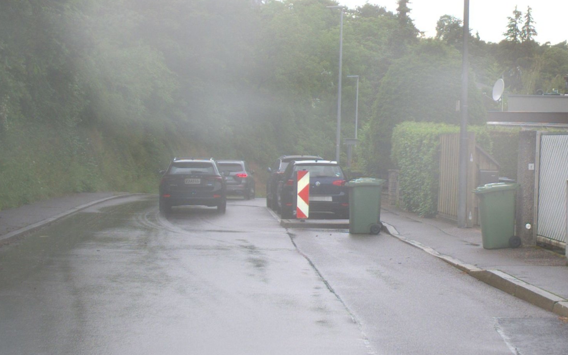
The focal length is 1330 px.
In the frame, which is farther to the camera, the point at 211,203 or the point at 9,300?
the point at 211,203

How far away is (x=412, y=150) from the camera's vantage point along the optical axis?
34112 millimetres

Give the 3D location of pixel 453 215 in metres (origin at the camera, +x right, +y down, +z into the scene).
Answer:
(3.72, 0.82, 28.99)

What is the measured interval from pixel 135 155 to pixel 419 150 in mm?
36728

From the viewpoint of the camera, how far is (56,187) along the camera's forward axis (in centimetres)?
3900

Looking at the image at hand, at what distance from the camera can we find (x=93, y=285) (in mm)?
15528

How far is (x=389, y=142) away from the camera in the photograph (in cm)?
3854

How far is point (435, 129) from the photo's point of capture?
31.0m

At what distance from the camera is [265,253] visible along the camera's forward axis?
28.0m

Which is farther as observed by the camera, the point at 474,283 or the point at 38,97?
the point at 38,97

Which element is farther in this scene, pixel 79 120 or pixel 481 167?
pixel 79 120

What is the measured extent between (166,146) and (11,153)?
41.5 m

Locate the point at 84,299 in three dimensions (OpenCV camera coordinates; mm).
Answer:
(-2070, 1257, 13852)

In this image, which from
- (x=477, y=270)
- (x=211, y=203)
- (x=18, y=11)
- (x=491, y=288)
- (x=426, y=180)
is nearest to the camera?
(x=491, y=288)

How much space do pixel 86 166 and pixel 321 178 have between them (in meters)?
21.5

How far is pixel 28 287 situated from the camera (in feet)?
50.9

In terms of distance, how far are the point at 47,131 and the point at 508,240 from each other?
23963 millimetres

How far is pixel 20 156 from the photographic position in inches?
1447

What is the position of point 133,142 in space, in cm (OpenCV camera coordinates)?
(-770, -179, 6787)

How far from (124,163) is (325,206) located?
1349 inches

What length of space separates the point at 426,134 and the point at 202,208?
6.49m

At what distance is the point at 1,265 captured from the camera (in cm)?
1796

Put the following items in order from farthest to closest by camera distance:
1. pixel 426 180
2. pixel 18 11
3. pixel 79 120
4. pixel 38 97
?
1. pixel 79 120
2. pixel 38 97
3. pixel 426 180
4. pixel 18 11
